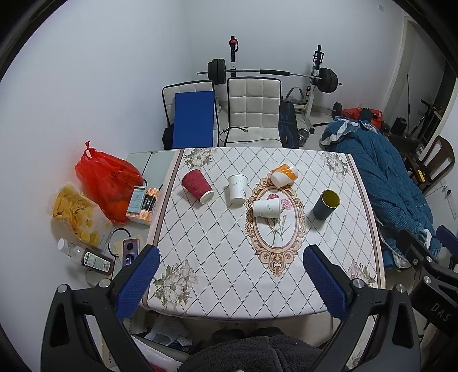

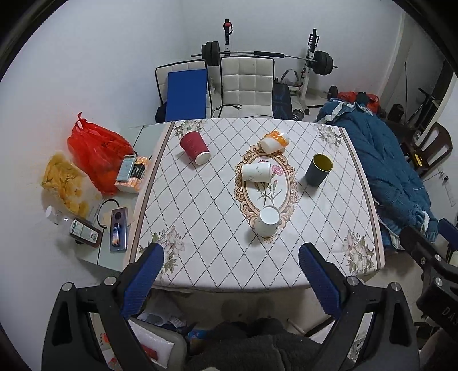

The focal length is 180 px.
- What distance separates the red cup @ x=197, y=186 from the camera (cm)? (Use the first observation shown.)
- 62.4cm
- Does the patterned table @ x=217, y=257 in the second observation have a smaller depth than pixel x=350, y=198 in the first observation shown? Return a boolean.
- true
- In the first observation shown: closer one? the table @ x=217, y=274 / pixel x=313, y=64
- the table @ x=217, y=274
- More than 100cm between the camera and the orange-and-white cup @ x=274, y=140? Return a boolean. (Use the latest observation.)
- false
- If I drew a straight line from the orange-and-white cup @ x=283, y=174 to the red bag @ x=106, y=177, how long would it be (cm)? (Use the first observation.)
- 66.6cm
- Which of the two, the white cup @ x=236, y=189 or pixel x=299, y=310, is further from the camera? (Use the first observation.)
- the white cup @ x=236, y=189
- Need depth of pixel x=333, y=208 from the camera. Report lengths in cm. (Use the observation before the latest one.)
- 50.1cm
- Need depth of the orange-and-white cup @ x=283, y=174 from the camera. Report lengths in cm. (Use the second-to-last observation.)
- 62.8cm
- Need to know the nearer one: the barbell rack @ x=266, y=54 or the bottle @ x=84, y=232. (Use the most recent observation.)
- the bottle
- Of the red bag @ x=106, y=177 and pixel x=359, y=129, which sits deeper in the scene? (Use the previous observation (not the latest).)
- pixel x=359, y=129
